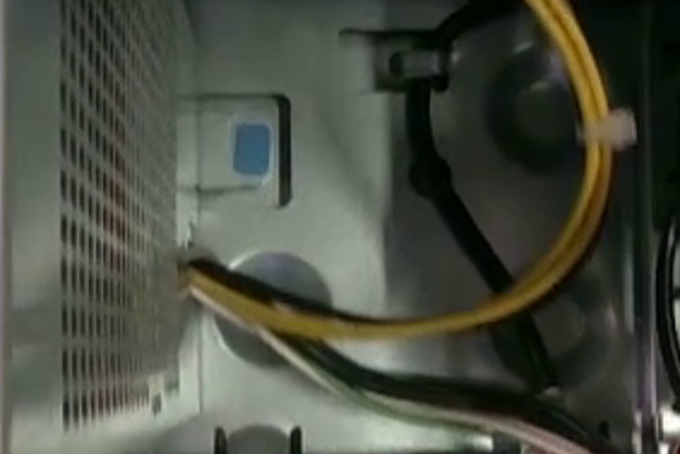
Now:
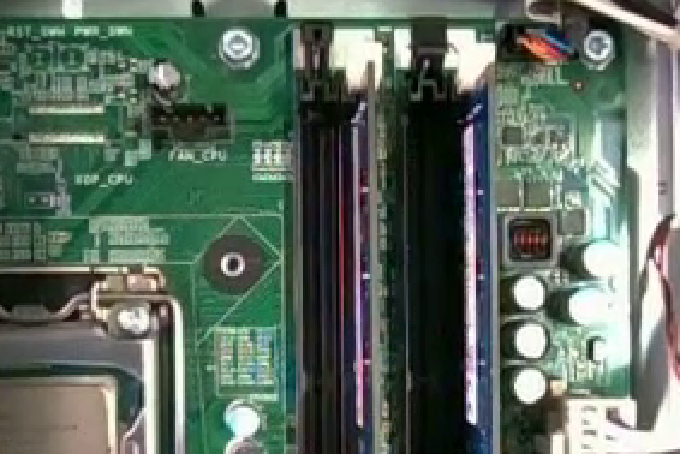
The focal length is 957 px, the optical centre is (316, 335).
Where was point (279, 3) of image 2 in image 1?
[295, 433]
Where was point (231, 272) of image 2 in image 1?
out of view
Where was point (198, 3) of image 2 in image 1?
[220, 433]
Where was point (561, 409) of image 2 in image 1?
out of view
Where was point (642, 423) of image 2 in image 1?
out of view
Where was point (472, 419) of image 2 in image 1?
out of view
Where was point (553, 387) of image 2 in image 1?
out of view
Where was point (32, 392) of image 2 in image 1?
out of view
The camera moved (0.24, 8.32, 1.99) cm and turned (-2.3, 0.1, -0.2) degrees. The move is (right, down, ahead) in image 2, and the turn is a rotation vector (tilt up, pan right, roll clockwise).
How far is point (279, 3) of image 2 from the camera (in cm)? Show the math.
Match in image 1: (295, 433)
Lens distortion: small
Without the rotation = (295, 433) rotated by (2.3, -0.1, 0.2) degrees = (293, 394)
Disparity in y = 394 - 3 = 391 px
Pixels from centre = 394 - 335 = 59 px
Depth = (focal length · move down - pixels from centre · move ahead) / disparity = (957 · 8.32 - 59 · 1.99) / 391 = (7962.24 - 117.41) / 391 = 7844.83 / 391 = 20.1 cm
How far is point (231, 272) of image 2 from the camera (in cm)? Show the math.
Match in image 1: out of view, so can't triangulate
Estimated depth ≈ 19.1 cm
